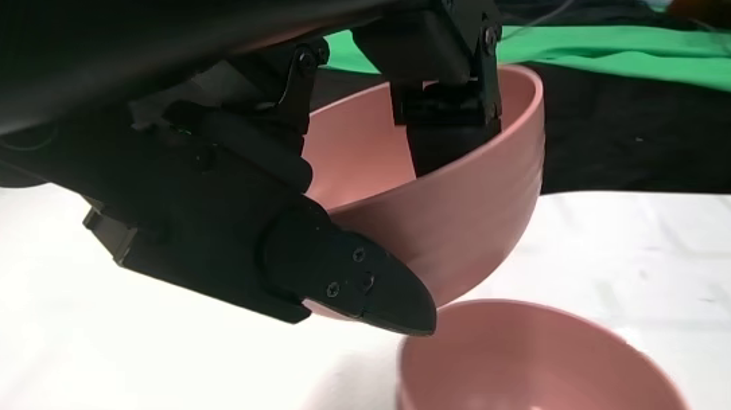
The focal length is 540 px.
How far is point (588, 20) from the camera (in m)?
0.98
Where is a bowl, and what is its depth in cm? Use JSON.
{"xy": [514, 379], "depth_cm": 26.8}
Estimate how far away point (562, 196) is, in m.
0.55
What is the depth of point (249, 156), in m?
0.10
